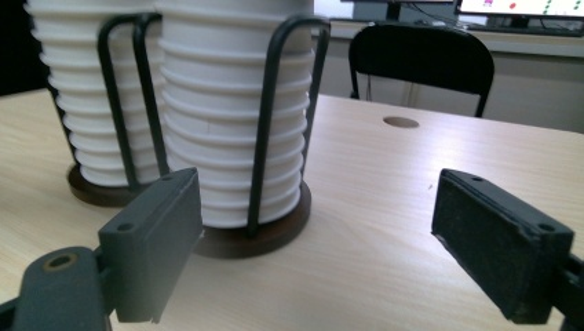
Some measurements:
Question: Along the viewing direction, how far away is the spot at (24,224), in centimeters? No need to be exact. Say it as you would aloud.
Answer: twenty centimetres

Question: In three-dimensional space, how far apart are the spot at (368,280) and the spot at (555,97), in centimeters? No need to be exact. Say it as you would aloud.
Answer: one hundred fifty-five centimetres

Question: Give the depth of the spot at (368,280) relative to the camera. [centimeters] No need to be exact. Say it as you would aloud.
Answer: seventeen centimetres

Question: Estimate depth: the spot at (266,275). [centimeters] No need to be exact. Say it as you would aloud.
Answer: seventeen centimetres

